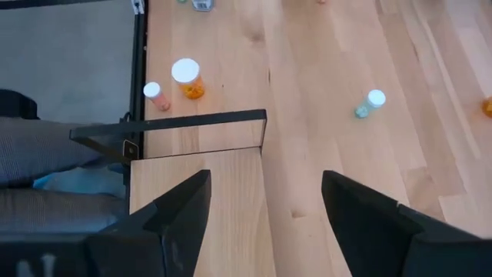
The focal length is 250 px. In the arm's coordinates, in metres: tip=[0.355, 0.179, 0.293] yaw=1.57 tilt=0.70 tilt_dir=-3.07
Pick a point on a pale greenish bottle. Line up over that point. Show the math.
Pale greenish bottle: at (374, 100)
Where the gripper would land: (266, 212)
Offset right in the image ≈ 0.171 m
Offset up in the image ≈ 0.164 m
Image right, in the arm's axes = (cos(yaw), sin(yaw)) = (cos(1.57), sin(1.57)) = (0.001, 1.000)
Image up, in the arm's axes = (-sin(yaw), cos(yaw)) = (-1.000, 0.001)
Move = offset right × image right + offset up × image up = 0.171 × (0.001, 1.000) + 0.164 × (-1.000, 0.001) = (-0.164, 0.171) m
Goal = tip + move = (0.355, 0.179) + (-0.164, 0.171) = (0.191, 0.350) m
Length of the move = √((-0.164)² + 0.171²) = 0.237 m
Lined up to begin with (within 0.02 m)? 0.237 ≥ 0.02, so no
